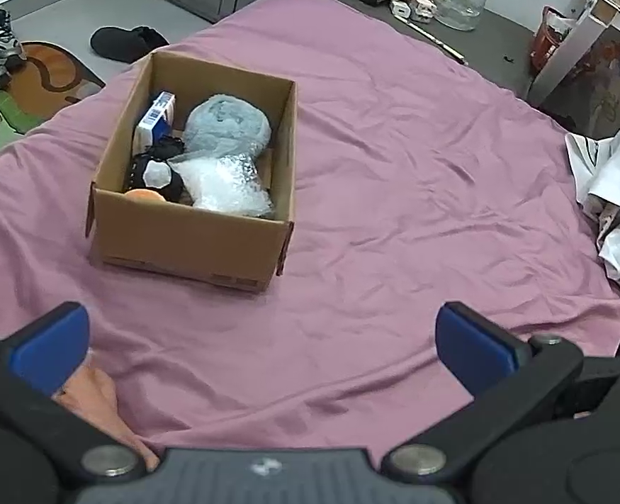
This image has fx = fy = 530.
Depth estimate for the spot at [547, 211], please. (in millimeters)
639 millimetres

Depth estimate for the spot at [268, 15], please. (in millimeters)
772 millimetres

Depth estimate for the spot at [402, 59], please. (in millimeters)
791 millimetres

